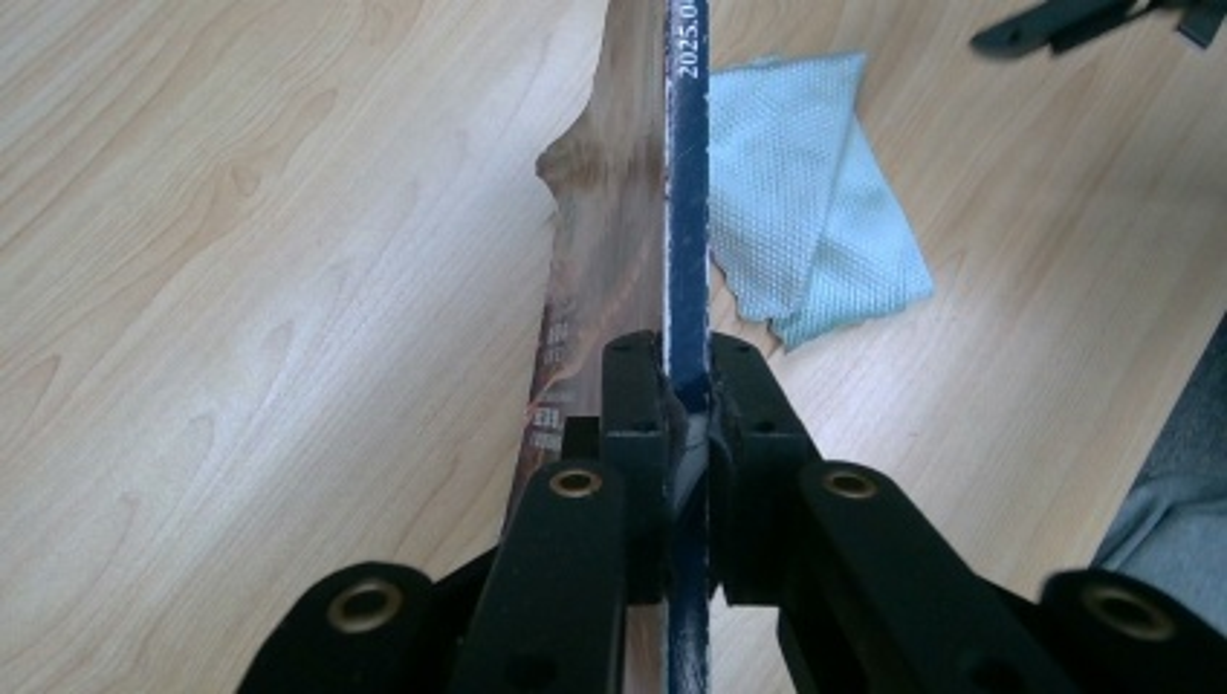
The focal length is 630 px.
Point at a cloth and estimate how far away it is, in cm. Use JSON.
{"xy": [814, 253], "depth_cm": 29.6}
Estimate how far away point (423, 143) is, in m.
0.29
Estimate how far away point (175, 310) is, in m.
0.27
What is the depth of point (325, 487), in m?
0.26
